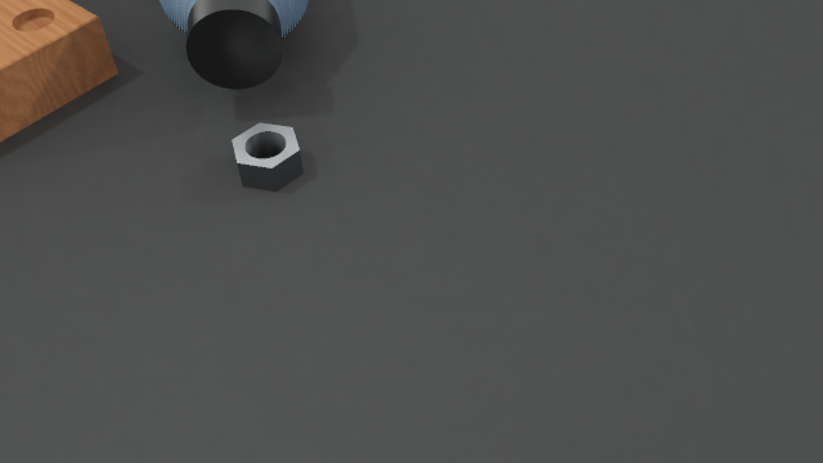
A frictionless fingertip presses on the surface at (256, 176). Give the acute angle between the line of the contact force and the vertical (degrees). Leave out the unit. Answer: 90
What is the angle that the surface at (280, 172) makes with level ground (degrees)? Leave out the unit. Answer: 90
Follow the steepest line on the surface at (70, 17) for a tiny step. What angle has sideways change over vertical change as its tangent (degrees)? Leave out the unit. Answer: 90
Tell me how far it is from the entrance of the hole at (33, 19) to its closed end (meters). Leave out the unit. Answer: 0.004
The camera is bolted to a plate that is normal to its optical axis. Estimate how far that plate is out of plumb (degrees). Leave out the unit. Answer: 47
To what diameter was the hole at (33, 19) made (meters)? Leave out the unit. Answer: 0.014
